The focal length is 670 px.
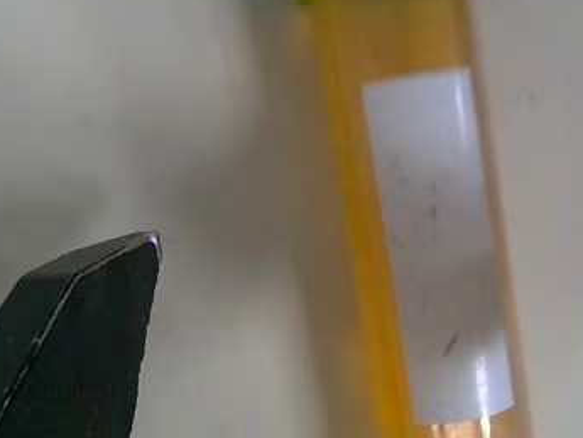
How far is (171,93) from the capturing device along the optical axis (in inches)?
4.76

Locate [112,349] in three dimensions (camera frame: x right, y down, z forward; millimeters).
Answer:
(-21, 16, 83)

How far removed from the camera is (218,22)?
0.122 metres

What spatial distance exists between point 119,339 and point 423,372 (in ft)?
0.167

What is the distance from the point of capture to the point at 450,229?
0.351 ft

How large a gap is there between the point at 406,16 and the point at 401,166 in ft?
0.078

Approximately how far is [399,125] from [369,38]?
0.048 feet

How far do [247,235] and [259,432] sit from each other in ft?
0.121

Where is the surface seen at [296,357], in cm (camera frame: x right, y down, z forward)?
(0.1, 2.6, 12.9)

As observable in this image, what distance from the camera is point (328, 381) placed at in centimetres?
13.0

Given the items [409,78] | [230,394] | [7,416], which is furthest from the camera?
[230,394]

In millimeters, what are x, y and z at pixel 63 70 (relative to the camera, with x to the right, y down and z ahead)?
(-39, -26, 117)

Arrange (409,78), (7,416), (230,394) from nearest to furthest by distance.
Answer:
(7,416), (409,78), (230,394)

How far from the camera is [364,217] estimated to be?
11.1cm

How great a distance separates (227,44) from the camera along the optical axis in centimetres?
12.2

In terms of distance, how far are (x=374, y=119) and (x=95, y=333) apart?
0.053m

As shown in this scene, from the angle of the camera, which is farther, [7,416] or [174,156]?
[174,156]

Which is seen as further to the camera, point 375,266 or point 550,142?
point 550,142

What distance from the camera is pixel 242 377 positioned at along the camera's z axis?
127 mm

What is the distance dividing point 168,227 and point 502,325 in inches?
2.37

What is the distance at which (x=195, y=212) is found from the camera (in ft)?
0.403

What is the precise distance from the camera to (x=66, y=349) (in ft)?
0.234

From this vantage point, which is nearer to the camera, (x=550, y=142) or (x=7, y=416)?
(x=7, y=416)
